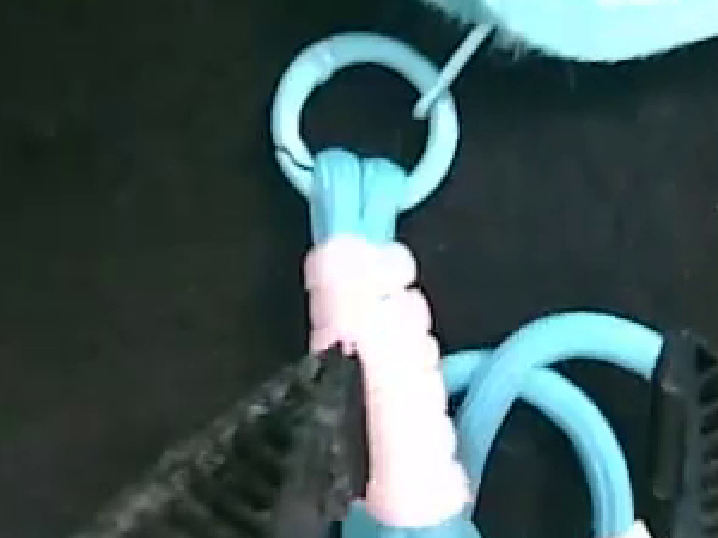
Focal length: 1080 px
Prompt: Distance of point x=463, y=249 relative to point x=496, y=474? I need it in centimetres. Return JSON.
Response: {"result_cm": 3.5}

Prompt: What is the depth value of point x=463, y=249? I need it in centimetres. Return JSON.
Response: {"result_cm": 15.1}

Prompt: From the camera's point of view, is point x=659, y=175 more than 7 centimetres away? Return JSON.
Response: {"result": true}

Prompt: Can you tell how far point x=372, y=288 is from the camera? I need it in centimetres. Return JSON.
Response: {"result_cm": 13.4}

